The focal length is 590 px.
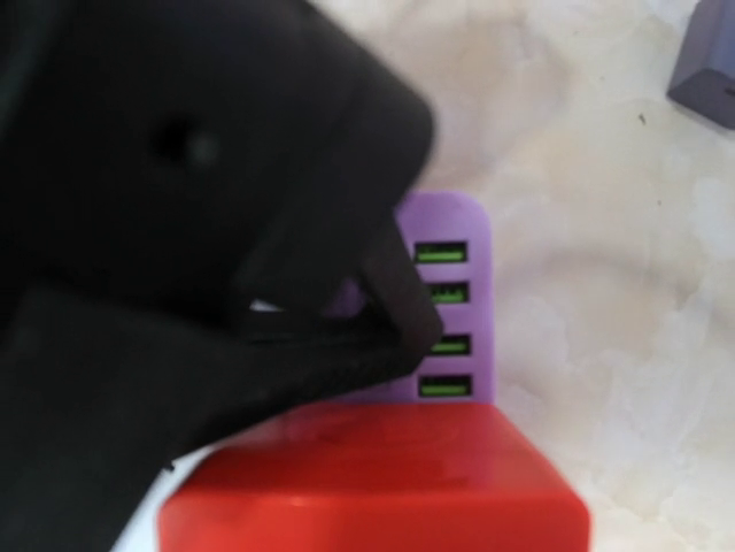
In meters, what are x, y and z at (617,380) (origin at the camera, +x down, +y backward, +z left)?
(0.031, -0.164, -0.076)

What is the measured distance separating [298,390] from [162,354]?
0.067 metres

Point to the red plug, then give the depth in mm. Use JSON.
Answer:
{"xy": [379, 483], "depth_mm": 72}

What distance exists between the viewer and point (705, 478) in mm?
163

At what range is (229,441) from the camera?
97 mm

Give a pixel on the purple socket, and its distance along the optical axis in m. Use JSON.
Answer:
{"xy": [454, 299], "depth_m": 0.135}

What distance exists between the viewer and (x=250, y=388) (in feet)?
0.306

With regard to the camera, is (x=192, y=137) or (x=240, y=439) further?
(x=240, y=439)

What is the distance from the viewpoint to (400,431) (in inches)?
4.04

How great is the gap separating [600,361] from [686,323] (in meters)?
0.030

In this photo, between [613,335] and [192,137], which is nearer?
[192,137]

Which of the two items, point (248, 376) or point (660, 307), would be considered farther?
point (660, 307)

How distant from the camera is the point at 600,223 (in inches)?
6.49

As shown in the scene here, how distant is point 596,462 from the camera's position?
16.4cm

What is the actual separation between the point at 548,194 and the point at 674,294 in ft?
0.163

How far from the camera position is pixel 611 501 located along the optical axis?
16.4 centimetres

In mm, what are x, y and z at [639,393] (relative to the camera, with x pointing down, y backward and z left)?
(35, -164, -83)

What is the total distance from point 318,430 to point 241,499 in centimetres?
3.5

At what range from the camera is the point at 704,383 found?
163mm
